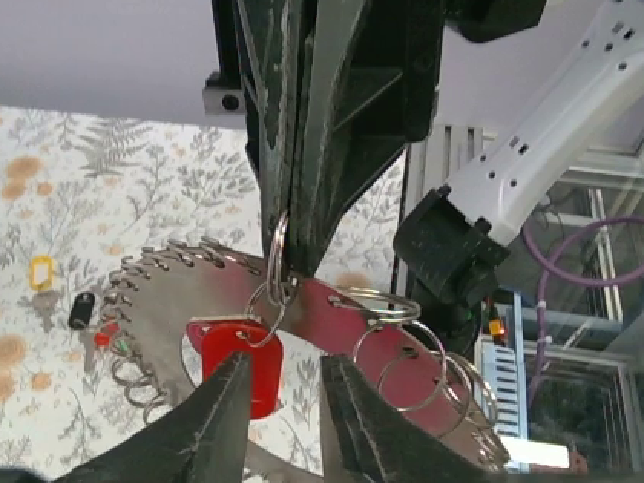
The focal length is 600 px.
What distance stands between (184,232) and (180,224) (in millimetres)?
14

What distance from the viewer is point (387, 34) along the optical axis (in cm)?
17.9

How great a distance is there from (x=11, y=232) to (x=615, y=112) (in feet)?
2.044

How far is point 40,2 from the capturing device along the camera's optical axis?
2.530ft

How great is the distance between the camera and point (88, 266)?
64.4 centimetres

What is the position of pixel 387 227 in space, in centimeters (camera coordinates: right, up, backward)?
(7.4, 1.5, -69.3)

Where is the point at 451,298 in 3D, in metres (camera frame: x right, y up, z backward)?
(0.108, -0.048, -0.502)

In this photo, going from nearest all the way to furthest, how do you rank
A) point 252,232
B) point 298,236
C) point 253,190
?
point 298,236 < point 252,232 < point 253,190

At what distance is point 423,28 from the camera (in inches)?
7.21

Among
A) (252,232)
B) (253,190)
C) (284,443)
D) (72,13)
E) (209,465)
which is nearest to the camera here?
(209,465)

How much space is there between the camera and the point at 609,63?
0.455 metres

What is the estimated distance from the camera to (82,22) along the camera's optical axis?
2.573 ft

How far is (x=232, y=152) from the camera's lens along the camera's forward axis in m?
0.776

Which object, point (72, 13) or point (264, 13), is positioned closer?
point (264, 13)

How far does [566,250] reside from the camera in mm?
686

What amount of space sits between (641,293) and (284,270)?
0.742 metres

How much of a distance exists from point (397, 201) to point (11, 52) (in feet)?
1.891

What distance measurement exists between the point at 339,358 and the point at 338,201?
48 mm

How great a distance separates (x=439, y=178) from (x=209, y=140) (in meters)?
0.301

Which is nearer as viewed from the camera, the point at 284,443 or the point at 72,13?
the point at 284,443

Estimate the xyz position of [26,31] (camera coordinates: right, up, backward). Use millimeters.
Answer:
(-397, 282, -805)

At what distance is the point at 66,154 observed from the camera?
77.1cm

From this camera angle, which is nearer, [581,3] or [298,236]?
[298,236]
